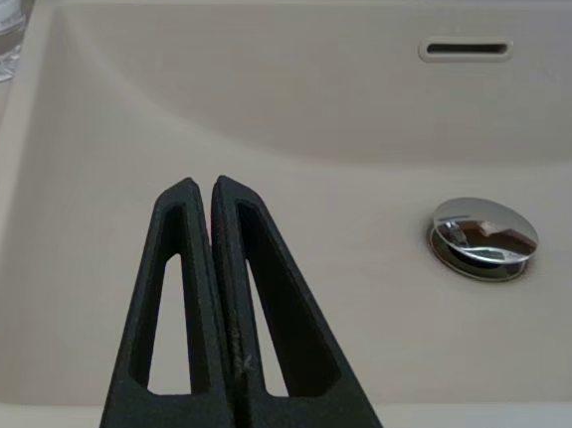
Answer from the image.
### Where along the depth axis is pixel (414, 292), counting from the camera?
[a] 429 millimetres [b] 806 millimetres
a

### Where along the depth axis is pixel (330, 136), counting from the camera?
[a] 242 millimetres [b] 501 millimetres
b

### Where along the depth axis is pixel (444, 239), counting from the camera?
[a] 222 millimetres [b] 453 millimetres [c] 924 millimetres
b

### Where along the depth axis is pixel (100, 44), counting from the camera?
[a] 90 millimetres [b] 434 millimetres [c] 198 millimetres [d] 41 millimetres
b

